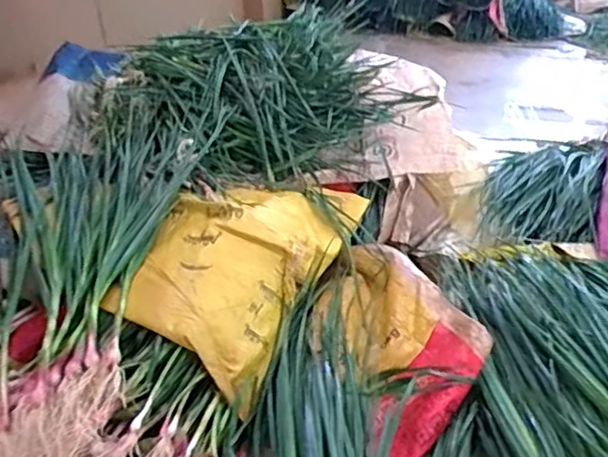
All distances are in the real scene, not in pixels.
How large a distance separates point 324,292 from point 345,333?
7.8cm

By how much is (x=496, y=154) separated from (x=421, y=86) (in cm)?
22.9

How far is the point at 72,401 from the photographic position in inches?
23.87

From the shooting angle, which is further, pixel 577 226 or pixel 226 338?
pixel 577 226

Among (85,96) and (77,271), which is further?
(85,96)

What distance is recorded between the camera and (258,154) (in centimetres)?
106.4

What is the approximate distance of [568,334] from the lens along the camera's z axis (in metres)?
0.658

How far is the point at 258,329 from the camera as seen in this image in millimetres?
739

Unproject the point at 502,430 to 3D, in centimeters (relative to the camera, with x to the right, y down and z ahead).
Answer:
(21.6, 22.0, 62.8)

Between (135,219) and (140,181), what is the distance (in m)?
0.109

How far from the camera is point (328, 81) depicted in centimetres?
112.6

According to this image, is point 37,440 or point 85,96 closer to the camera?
point 37,440

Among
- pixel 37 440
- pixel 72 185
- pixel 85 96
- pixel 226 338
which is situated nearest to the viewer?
pixel 37 440

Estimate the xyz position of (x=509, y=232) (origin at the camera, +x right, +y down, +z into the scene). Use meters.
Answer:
(0.345, 0.007, 0.965)

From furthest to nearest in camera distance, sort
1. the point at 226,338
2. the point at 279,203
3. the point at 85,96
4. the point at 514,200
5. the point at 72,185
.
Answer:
the point at 85,96 > the point at 514,200 > the point at 279,203 > the point at 72,185 > the point at 226,338

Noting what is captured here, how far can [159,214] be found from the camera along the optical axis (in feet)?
2.723

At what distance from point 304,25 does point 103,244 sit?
723 mm

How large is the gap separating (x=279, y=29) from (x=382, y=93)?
11.28 inches

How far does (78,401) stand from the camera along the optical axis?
604 mm

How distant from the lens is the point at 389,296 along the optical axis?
0.860m

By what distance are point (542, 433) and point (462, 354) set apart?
0.398ft

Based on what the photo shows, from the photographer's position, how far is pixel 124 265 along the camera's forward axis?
0.758 m

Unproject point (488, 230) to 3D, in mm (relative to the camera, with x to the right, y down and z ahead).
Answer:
(321, 3, 1003)
